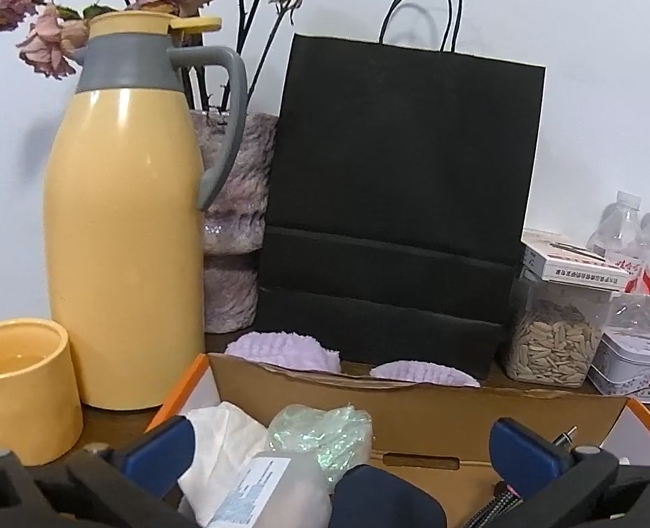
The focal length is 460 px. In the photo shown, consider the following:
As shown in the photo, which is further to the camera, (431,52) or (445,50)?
(445,50)

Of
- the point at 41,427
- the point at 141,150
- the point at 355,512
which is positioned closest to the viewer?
the point at 355,512

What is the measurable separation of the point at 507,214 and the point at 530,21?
0.889 ft

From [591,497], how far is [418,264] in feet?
1.230

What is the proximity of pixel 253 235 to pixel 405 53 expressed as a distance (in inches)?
9.42

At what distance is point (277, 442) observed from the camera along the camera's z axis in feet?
0.821

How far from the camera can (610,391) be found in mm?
413

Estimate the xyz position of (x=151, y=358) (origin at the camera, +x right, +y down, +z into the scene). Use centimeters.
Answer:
(-13.6, 7.1, 33.1)

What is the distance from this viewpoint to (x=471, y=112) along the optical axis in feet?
1.308

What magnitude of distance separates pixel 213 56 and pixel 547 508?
13.10 inches

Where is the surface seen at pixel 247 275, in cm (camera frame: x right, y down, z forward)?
(-8.5, 1.2, 49.1)

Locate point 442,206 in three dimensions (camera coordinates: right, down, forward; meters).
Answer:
(0.112, -0.057, 0.424)

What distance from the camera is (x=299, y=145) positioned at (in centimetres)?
43.5

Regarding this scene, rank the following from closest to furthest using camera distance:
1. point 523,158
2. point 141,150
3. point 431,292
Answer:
point 141,150 < point 523,158 < point 431,292

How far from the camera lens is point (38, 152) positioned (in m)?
0.587

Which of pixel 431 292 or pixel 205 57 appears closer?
pixel 205 57

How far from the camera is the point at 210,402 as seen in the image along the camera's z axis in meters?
0.286

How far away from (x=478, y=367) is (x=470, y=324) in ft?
0.161

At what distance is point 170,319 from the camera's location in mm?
340

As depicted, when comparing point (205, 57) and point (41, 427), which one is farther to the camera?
point (205, 57)

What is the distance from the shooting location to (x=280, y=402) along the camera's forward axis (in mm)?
303

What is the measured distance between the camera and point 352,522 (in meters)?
0.198

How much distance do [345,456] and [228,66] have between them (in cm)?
27.5
